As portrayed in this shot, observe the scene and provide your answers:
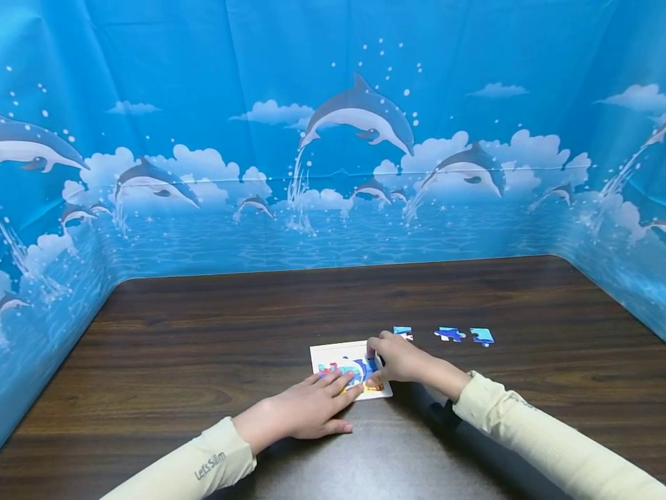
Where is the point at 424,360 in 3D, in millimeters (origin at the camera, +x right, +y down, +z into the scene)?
(114, 155, 427)

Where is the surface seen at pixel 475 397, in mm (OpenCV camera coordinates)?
(151, 176, 371)

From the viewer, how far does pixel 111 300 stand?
0.68m

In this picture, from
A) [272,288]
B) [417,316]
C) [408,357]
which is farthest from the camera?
[272,288]

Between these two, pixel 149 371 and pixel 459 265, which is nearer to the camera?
pixel 149 371

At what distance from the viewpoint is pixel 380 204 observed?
0.66 meters

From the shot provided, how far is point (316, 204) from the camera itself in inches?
25.49

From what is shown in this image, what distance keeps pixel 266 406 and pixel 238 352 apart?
0.20 meters

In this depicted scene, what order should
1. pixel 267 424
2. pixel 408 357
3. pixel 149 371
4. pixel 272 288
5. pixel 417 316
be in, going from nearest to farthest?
pixel 267 424, pixel 408 357, pixel 149 371, pixel 417 316, pixel 272 288

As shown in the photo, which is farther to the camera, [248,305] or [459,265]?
[459,265]

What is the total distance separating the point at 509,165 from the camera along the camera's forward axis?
63.0 cm

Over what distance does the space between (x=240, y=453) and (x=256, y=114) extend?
525 mm

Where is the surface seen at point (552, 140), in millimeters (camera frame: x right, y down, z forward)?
(372, -209, 601)

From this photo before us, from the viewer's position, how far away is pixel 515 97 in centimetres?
55.3

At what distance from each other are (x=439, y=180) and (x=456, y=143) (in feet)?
0.25

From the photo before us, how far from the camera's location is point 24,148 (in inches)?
17.91

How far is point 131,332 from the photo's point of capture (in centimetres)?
59.2

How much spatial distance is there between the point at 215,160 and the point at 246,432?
1.550ft

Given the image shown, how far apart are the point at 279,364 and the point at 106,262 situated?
455 millimetres

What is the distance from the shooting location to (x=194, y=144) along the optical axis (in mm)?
552

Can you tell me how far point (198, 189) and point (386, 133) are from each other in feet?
1.19

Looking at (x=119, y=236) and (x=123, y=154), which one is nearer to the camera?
(x=123, y=154)

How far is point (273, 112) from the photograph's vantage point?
53.2 cm
